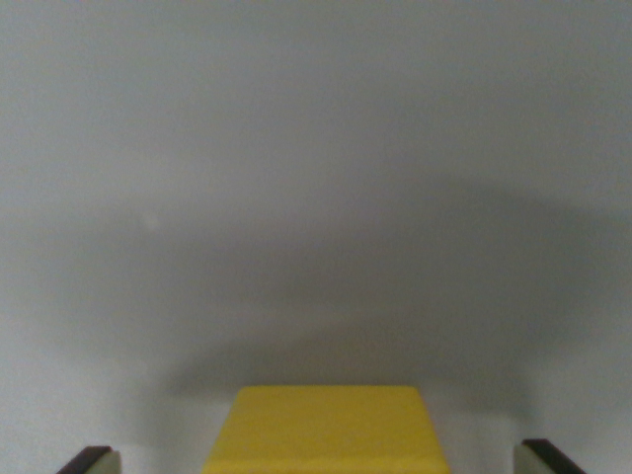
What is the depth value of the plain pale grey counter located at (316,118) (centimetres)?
roughly 14.4 centimetres
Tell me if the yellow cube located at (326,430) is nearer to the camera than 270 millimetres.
yes
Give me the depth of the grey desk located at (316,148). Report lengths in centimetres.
roughly 14.4 centimetres
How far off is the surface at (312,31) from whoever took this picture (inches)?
roughly 5.6 inches
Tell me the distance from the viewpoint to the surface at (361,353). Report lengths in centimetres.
roughly 14.8 centimetres
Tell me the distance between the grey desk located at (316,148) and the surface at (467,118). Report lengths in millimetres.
roughly 36 millimetres
